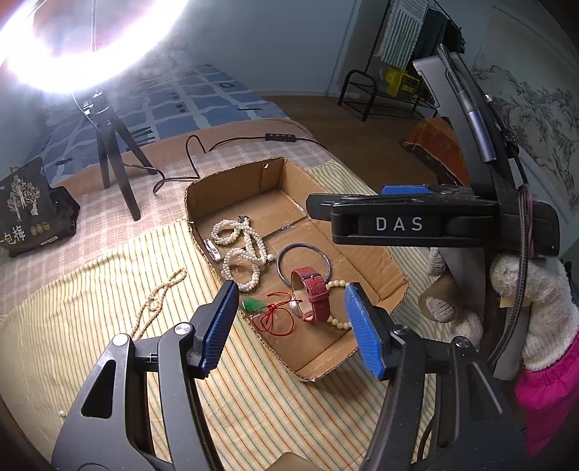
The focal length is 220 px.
Calculate the distance from the surface at (x=360, y=328) to the surface at (x=169, y=309). Report lengths in centimetres. Digits only.

22.4

Depth estimate for the surface at (x=360, y=328), please. Report lengths in centimetres. Digits only.

8.8

The surface at (x=357, y=153) is how far from the camera (centimetres)? Digits only.

123.7

Give me the depth of the surface at (x=169, y=309). Report lengths in centimetres. Digits only.

22.2

Could you tell me how far apart the surface at (x=357, y=153) and the surface at (x=291, y=134) really are (centimetres)? Digits only.

87.0

What distance is there between the surface at (x=270, y=65) and the surface at (x=121, y=165) (centimetres)? Digits only.

165.0

